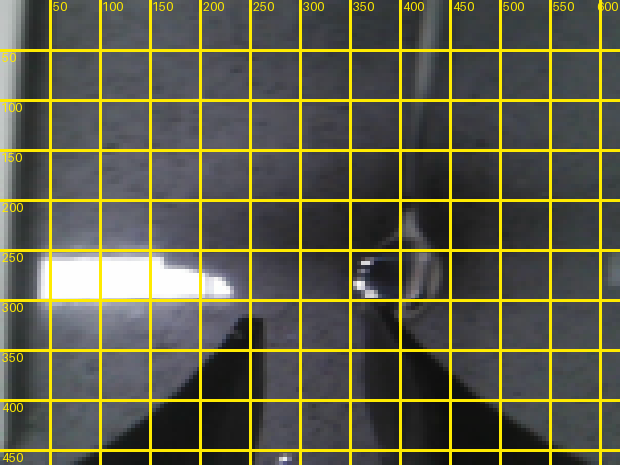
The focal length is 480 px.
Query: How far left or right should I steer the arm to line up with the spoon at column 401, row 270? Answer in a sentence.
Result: Taken left-right from the claw, the spoon at column 401, row 270 is located 3.9 centimeters to the right.
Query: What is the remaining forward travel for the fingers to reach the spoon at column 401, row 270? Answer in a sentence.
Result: Projected onto the approach axis, the distance from the fingertips to the spoon at column 401, row 270 comes to 9.6 centimeters.
